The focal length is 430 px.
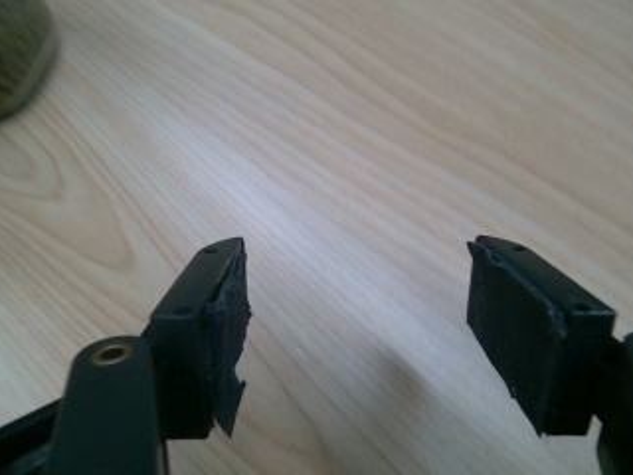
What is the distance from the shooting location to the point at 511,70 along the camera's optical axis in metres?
0.210

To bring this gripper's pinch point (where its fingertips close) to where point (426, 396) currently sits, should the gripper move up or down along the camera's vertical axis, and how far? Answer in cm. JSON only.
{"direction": "down", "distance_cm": 4.0}

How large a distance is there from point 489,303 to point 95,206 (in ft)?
0.409

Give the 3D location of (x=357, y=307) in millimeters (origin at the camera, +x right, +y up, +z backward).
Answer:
(13, -22, -136)

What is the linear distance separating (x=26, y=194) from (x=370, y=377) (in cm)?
12.6

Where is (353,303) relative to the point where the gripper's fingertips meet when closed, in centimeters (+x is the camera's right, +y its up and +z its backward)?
(0.1, -1.5, -2.4)

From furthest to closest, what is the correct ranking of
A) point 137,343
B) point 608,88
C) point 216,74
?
point 608,88, point 216,74, point 137,343

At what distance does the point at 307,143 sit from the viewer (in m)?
0.169

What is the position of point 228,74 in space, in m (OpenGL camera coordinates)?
(-0.038, 0.070, -0.184)

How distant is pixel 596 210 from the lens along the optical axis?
0.169 meters

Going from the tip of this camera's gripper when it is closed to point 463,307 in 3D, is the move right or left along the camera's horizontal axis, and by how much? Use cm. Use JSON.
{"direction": "right", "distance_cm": 3.8}

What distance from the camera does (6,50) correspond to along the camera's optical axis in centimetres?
14.8

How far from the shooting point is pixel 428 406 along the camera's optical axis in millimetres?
123

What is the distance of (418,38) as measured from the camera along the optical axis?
0.215 metres

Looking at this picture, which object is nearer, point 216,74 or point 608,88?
point 216,74

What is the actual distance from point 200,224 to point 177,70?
7.8 cm

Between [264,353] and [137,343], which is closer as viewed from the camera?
[137,343]

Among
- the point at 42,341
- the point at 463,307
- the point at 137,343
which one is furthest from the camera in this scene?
the point at 463,307

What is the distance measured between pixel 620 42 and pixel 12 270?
1.004 ft

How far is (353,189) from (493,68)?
0.110m

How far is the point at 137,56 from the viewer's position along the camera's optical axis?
182 mm

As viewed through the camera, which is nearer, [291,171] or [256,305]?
[256,305]

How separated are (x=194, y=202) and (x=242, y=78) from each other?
6.7 cm

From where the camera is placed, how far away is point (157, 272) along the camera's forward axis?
0.134 m

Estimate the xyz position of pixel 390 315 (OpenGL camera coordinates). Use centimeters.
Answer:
(2.4, -2.5, -13.6)

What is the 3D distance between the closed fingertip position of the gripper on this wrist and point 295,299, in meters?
0.031

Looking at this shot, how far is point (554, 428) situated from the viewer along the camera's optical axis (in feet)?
0.227
